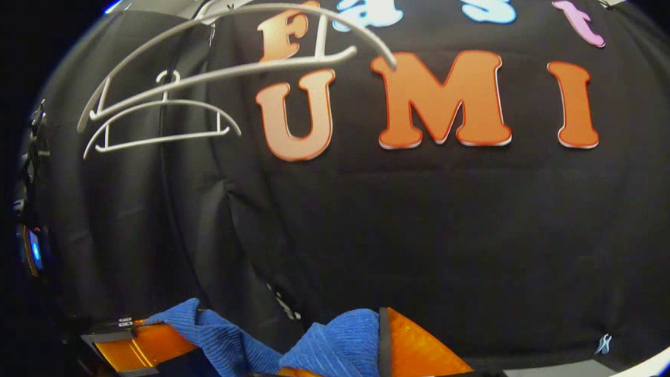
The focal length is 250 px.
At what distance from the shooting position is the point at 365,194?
0.740 meters

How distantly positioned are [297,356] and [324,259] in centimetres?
81.6

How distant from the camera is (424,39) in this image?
1.862ft

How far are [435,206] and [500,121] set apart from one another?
336mm

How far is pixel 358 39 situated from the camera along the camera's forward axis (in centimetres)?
64.6

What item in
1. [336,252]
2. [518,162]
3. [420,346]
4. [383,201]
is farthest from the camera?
[336,252]

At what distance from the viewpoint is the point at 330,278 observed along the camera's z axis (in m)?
0.887

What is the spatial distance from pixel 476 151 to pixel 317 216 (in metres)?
0.561

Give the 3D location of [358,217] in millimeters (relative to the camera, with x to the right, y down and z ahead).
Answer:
(73, 106, 768)

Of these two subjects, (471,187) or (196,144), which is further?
(196,144)

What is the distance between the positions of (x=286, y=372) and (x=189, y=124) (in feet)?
3.460

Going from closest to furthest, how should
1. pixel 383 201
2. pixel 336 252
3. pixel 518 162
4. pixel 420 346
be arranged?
pixel 420 346 < pixel 518 162 < pixel 383 201 < pixel 336 252

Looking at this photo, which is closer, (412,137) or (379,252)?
(412,137)

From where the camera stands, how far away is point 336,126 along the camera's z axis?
733 mm

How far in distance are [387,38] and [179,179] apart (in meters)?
0.943

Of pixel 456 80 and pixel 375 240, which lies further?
pixel 375 240

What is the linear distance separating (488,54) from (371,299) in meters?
1.026

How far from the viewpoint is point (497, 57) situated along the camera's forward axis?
1.603 ft

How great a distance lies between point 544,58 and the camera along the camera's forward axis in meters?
0.417

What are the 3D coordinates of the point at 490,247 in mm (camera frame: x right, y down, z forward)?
(456, 194, 595)

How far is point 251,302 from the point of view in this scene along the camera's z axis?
979mm

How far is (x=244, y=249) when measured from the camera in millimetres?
1070

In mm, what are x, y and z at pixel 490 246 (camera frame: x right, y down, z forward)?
(456, 191, 595)
